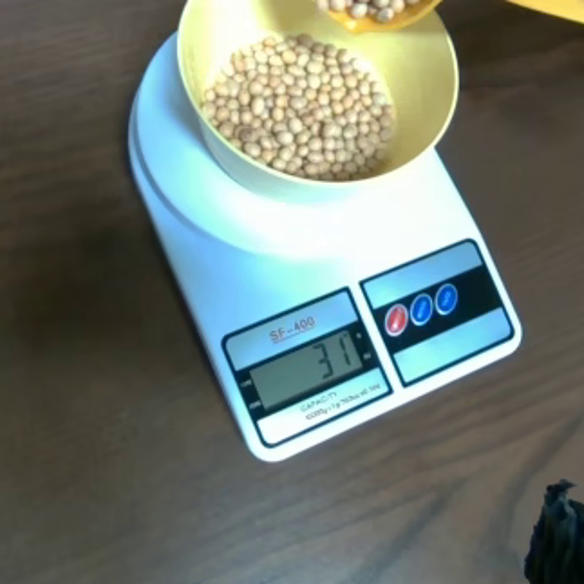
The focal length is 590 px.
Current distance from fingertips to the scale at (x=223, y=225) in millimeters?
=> 193
